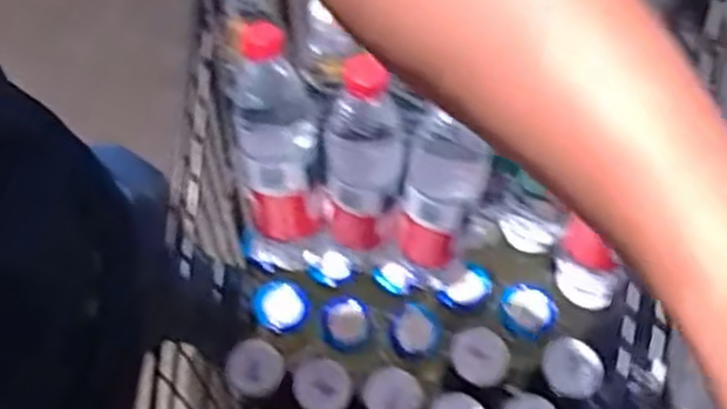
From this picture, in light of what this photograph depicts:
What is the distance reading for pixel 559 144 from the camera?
0.27 metres

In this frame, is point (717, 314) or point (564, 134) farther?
point (564, 134)

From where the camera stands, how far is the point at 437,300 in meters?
0.79

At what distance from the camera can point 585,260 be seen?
767mm

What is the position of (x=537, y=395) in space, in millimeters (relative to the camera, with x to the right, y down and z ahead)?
(150, 165, 743)

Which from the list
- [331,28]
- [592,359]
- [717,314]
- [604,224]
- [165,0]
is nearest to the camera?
[717,314]

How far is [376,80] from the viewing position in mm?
645

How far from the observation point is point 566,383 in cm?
75.0

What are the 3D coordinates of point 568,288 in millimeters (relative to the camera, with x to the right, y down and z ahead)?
(187, 77, 785)

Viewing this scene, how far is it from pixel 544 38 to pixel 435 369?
24.13 inches

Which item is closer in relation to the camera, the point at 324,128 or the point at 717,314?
the point at 717,314

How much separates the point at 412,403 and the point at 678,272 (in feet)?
1.69

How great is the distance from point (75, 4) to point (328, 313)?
110.1 cm

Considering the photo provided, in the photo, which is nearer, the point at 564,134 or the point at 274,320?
the point at 564,134

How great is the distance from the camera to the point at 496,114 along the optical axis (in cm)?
28.3

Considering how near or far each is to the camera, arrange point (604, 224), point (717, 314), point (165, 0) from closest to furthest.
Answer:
1. point (717, 314)
2. point (604, 224)
3. point (165, 0)

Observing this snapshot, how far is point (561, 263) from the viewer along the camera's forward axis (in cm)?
78.6

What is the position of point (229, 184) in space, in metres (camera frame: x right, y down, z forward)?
(-0.123, -0.018, 0.796)

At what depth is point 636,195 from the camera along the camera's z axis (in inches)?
10.18

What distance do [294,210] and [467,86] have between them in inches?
18.95

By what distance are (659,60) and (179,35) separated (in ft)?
4.82

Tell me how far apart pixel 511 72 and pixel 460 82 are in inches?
0.78

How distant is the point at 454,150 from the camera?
720mm
